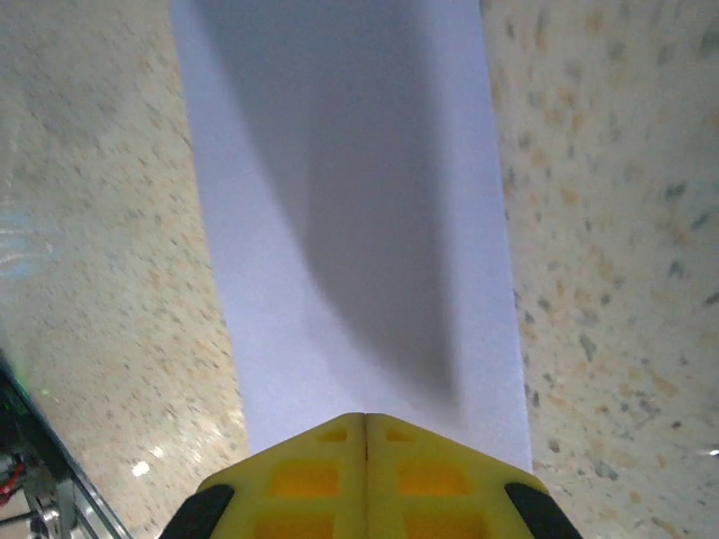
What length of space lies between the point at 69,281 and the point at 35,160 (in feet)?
0.221

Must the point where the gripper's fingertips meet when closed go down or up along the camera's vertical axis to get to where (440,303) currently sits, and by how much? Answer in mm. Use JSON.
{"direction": "up", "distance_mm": 29}

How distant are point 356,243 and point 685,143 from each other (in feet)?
0.207

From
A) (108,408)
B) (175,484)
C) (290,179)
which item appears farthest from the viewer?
(108,408)

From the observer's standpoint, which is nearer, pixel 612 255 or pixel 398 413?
pixel 612 255

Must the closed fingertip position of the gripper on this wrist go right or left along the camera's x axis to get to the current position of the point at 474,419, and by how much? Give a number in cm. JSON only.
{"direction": "right", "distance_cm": 2.2}

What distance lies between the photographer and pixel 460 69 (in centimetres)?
7.9

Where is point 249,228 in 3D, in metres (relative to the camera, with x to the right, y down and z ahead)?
(-0.032, -0.013, 0.127)

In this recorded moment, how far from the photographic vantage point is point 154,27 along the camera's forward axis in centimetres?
14.0

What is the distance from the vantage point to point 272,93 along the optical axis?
0.364ft

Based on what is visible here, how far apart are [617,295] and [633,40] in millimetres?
38

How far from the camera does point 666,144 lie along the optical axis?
6.3 cm

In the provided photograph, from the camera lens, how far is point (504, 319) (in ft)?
0.272

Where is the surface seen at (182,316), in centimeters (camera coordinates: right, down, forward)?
(-6.6, 1.5, 16.1)

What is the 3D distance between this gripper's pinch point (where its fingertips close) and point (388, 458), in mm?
23

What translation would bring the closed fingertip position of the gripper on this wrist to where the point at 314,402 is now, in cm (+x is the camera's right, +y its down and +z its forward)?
(-1.4, 0.1, 2.8)

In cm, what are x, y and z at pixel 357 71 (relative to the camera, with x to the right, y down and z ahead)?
(-0.1, -4.3, 9.3)

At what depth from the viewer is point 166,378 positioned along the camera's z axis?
7.00 inches

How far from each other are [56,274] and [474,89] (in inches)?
10.01

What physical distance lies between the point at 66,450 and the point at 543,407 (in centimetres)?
33.0

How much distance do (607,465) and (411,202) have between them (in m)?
0.060

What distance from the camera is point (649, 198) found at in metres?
0.066

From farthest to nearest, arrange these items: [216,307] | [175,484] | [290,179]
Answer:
[175,484]
[216,307]
[290,179]

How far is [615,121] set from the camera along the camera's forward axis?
0.219ft

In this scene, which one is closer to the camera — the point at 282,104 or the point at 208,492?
the point at 208,492

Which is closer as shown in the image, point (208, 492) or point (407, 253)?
point (208, 492)

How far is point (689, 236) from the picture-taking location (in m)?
0.063
